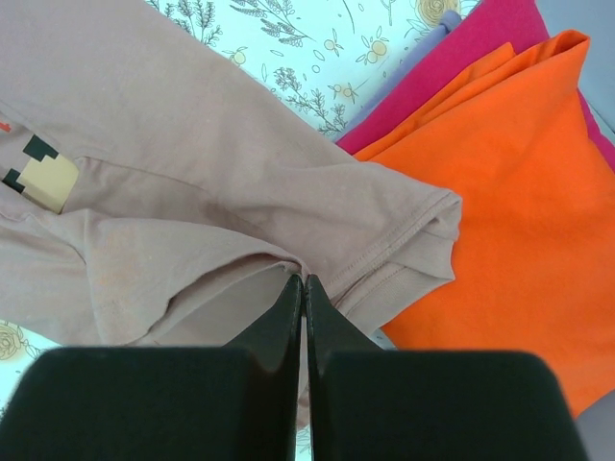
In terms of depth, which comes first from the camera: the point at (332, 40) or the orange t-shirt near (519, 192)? orange t-shirt near (519, 192)
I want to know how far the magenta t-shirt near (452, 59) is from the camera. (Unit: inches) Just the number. 9.3
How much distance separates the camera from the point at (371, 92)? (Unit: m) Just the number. 0.310
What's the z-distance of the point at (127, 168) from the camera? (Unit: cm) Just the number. 27.9
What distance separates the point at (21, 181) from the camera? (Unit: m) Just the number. 0.267
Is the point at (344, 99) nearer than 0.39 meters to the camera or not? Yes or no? yes
